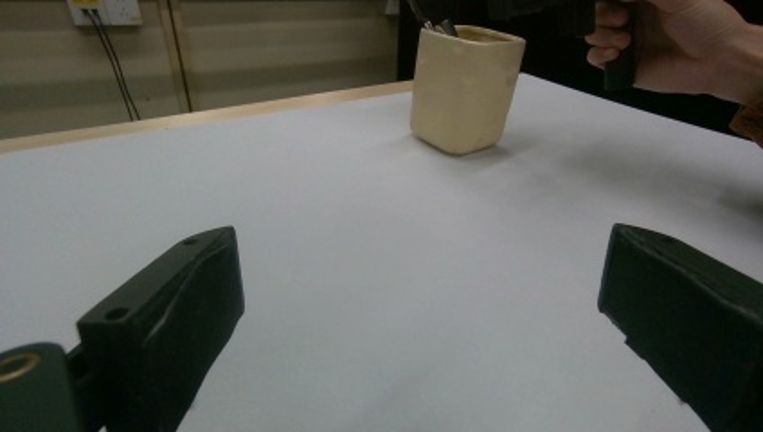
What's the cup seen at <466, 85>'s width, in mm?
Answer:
97
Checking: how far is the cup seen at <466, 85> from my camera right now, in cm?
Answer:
35.0
